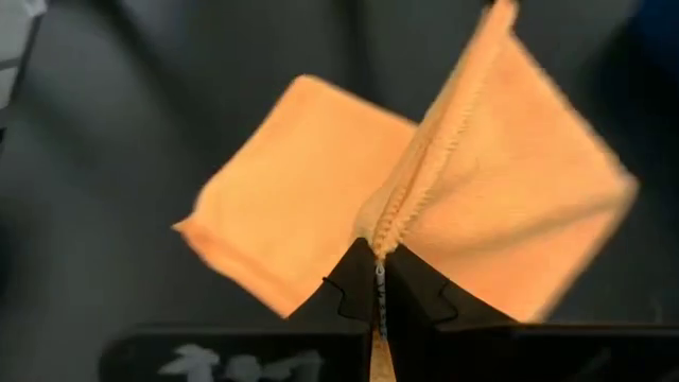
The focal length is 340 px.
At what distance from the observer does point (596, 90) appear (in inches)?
9.46

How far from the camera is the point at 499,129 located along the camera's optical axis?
0.234 metres

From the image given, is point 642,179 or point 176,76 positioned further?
point 176,76

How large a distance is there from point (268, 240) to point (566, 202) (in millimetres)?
193

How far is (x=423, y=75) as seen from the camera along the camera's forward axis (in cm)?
26.9

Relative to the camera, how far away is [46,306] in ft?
0.801

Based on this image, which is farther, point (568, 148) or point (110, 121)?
point (110, 121)

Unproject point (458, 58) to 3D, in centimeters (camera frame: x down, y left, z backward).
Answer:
(-10.5, -9.4, -27.0)

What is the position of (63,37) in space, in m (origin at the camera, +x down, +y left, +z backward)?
(-0.164, 0.295, -0.361)

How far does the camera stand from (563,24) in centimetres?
26.7

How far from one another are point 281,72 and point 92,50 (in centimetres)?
21.3

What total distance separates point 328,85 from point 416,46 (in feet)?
0.261

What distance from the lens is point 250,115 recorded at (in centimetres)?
28.0

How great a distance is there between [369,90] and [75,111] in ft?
0.893

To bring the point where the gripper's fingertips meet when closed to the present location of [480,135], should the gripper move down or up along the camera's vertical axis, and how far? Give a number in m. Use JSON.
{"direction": "up", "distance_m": 0.057}

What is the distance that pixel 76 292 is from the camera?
0.802 feet

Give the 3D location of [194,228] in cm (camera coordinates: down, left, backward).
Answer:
(2.7, 10.6, -24.8)

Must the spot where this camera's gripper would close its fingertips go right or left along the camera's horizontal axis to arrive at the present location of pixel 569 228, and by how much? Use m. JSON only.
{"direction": "right", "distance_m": 0.129}

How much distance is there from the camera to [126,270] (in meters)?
0.245

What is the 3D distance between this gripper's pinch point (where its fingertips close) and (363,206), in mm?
123

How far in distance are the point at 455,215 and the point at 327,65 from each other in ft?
0.544

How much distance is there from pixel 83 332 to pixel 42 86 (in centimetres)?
25.4

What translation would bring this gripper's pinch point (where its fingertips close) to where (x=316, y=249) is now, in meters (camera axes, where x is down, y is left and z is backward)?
(0.020, 0.026, -0.118)

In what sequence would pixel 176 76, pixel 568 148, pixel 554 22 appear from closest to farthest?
pixel 568 148 → pixel 554 22 → pixel 176 76

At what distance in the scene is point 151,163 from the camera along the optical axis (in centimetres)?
27.8

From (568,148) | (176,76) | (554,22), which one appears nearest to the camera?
(568,148)

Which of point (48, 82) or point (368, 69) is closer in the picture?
point (368, 69)
